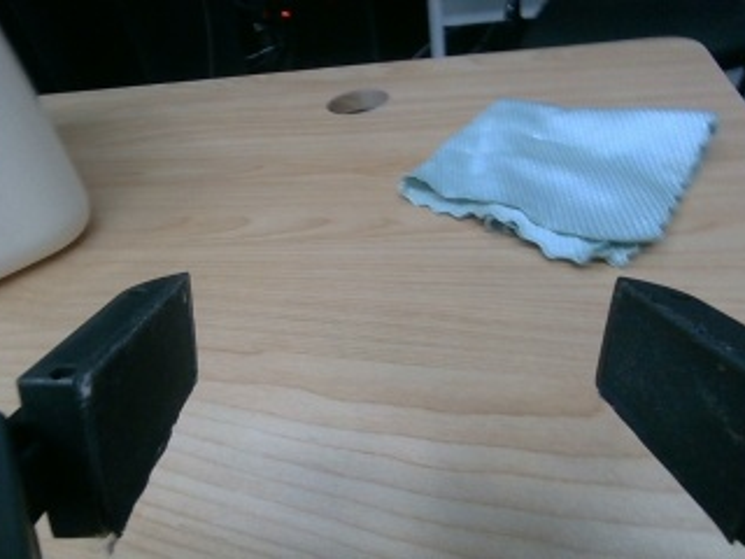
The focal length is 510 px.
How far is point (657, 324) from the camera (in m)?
0.08
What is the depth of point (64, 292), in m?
0.27
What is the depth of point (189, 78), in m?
1.49
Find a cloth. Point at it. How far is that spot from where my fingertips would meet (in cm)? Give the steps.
Where the fingertips would meet: pixel (386, 308), depth ≈ 11.2 cm
Cloth: pixel (562, 175), depth ≈ 25.5 cm
Ahead = object depth - fingertip depth = 25.5 - 11.2 = 14.3 cm
Right of the fingertips ≈ 10.0 cm
Down from the fingertips ≈ -5.9 cm
Total distance = √(ahead² + right² + down²) = √(14.3² + 10.0² + (-5.9)²) = 18.4 cm
